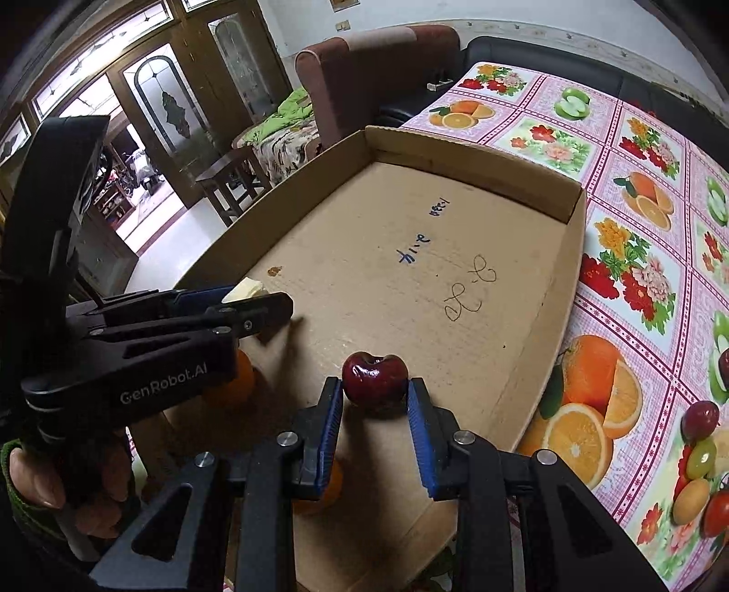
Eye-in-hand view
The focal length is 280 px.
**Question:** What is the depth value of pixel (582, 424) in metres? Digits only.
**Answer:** 0.105

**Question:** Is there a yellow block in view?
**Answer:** Yes.

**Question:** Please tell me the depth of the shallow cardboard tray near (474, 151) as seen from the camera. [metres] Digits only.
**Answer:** 0.182

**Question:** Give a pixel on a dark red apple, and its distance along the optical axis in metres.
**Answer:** (375, 381), 0.113 m

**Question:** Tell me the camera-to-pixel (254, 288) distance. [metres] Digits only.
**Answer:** 0.149

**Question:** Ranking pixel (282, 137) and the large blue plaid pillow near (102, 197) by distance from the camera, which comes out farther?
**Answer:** No large blue plaid pillow in view.

